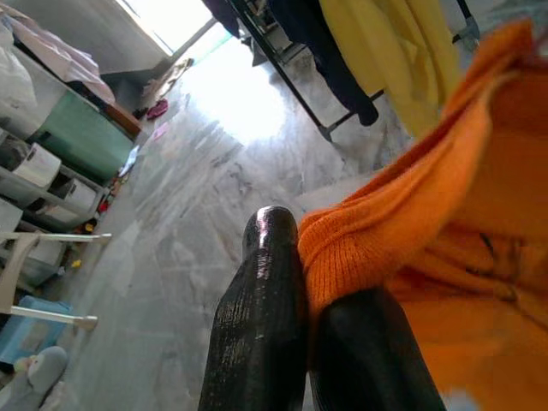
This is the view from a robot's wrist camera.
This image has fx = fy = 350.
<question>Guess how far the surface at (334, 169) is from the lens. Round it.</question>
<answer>114 cm</answer>
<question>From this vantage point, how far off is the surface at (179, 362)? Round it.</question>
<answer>108 cm</answer>
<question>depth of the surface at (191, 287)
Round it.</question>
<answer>124 cm</answer>
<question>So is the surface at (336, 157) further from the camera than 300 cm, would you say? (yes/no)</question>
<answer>no</answer>
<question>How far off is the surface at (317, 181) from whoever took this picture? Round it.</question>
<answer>116 cm</answer>
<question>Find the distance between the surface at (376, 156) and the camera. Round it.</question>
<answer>106 cm</answer>
